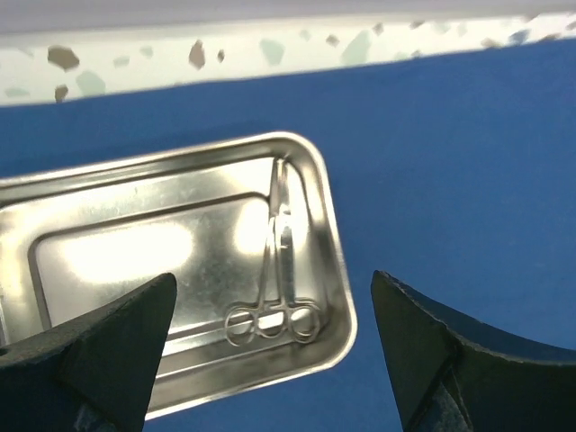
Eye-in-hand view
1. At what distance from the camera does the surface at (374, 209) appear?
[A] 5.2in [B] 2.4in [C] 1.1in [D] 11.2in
[D]
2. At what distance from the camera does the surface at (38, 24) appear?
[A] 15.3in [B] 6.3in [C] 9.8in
[C]
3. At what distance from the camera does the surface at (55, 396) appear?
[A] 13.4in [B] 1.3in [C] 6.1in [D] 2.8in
[D]
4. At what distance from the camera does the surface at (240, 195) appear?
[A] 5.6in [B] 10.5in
[B]
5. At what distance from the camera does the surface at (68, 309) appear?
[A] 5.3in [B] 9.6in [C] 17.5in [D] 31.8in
[B]
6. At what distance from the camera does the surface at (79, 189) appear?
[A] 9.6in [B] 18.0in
[A]
